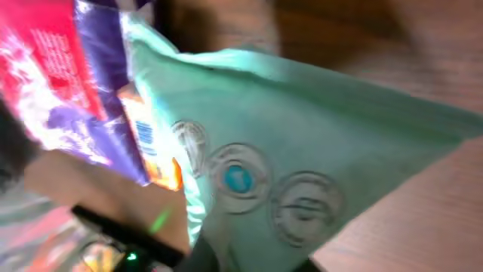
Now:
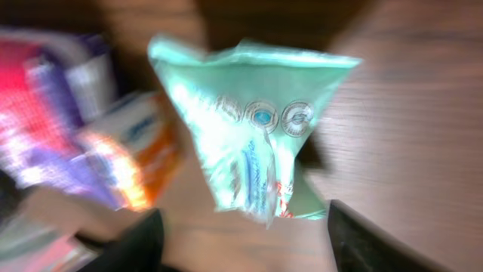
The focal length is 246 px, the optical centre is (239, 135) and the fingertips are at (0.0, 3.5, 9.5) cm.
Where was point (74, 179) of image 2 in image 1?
[95, 149]
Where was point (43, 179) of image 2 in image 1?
[56, 146]
